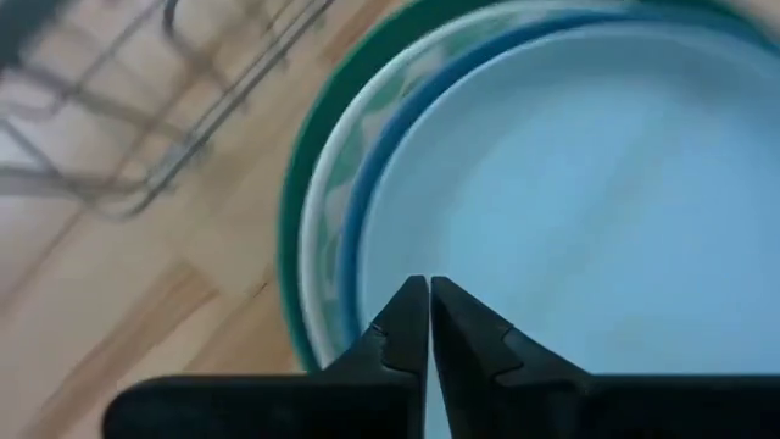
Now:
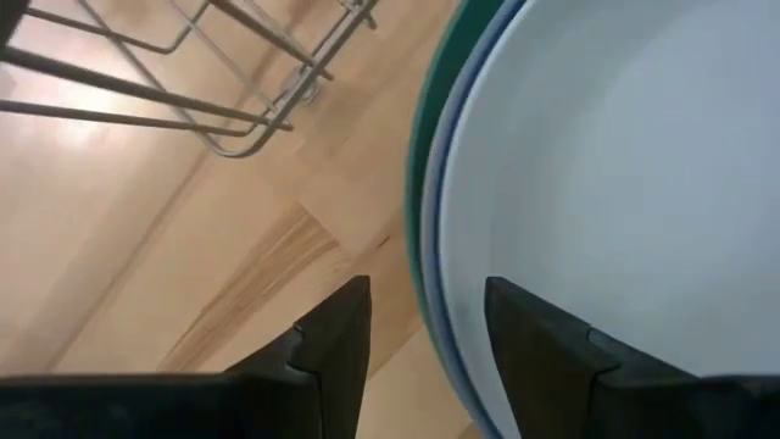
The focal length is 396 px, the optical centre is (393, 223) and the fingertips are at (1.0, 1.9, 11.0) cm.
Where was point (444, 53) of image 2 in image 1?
[310, 123]
